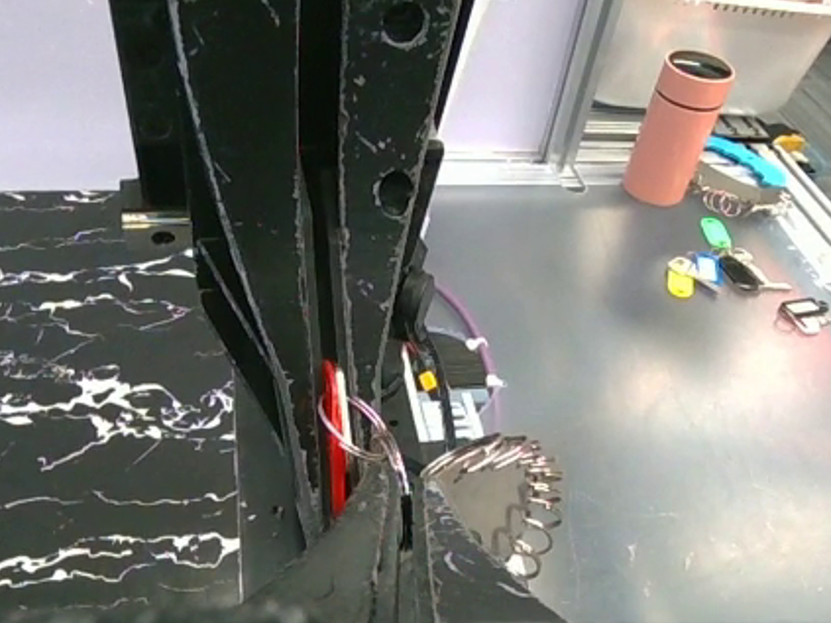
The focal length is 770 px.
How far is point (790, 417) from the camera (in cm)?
59.6
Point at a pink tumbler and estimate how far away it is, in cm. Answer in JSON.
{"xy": [692, 85], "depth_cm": 68.3}
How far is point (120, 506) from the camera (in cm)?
47.2
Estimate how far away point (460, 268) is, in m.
0.670
